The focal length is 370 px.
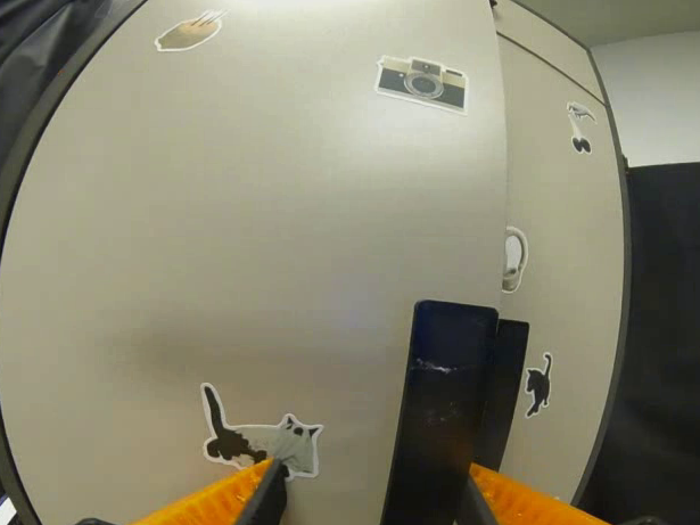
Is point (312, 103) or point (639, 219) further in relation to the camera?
point (639, 219)

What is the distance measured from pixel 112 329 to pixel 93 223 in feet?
0.151

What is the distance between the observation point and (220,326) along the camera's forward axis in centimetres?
12.0

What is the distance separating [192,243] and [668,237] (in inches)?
36.17

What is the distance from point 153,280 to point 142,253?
12 mm

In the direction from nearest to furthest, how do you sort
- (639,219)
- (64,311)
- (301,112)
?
(64,311), (301,112), (639,219)

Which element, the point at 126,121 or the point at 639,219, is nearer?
the point at 126,121

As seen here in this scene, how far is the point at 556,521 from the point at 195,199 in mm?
173

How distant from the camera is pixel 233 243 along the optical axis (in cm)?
12.5

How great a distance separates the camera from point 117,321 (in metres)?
0.112

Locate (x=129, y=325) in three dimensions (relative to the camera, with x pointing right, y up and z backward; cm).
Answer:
(-8.0, -2.3, -11.3)

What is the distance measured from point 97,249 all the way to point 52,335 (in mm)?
43

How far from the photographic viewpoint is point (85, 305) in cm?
10.9

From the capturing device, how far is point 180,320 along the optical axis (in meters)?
0.117

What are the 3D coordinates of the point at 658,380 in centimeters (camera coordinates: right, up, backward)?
(66.4, -26.1, -53.1)

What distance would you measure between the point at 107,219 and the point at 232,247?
5.3cm

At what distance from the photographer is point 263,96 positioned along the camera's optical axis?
134 millimetres

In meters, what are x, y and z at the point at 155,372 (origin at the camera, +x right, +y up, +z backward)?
(-0.071, -0.043, -0.113)

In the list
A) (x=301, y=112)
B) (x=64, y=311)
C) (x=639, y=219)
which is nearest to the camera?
(x=64, y=311)

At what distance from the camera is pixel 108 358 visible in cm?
10.9

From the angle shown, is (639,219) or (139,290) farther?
(639,219)

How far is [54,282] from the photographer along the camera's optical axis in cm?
10.7

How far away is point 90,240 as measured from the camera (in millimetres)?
113
